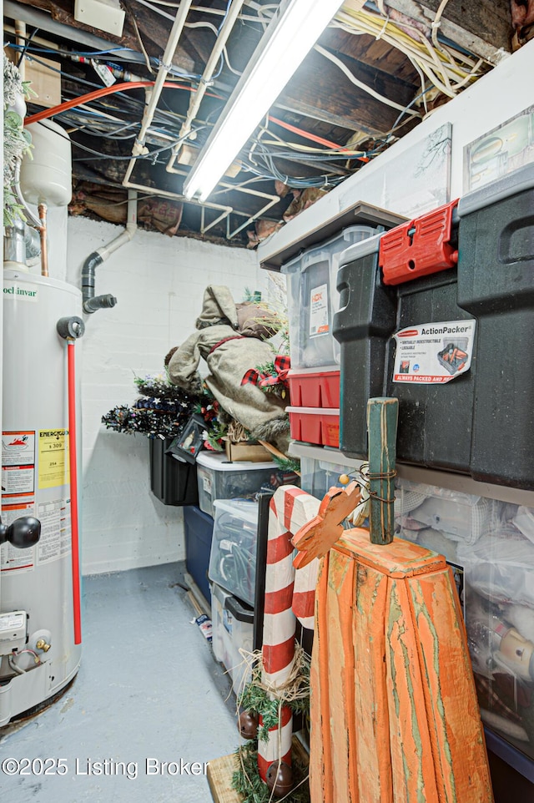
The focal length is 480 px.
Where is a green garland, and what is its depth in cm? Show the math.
Position in the image: (269, 704)
Opposite edges: (244, 710), (309, 685)
Size in pixels = √((309 − 244)² + (710 − 685)²) = 70 px
Physical size ≈ 16.2 cm
Depth = focal length × physical size / size in pixels = 480 × 16.2 / 70 = 111.1 cm
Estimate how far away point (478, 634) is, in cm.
82.8
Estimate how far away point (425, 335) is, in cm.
78.7
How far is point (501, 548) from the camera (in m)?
0.802
